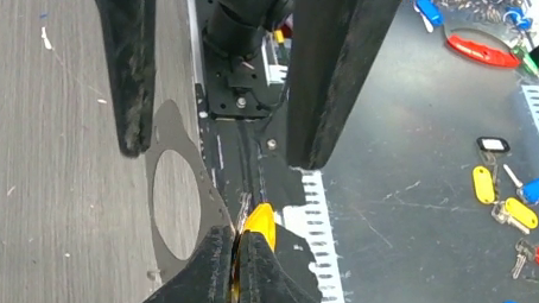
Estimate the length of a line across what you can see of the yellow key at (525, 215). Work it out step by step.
True span: about 4.6 cm
Endpoints: (506, 202), (537, 224)
Span in the image = sqrt((537 - 506)^2 + (224 - 202)^2) = 38 px
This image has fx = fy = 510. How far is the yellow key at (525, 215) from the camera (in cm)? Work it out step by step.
Distance from the camera = focal length * true span / span in the image = 510 * 4.6 / 38 = 61.7 cm
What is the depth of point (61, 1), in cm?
54.7
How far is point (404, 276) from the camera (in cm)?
53.0
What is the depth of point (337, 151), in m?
0.569
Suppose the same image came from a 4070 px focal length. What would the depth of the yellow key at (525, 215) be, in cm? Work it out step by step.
Distance from the camera = focal length * true span / span in the image = 4070 * 4.6 / 38 = 492.7 cm
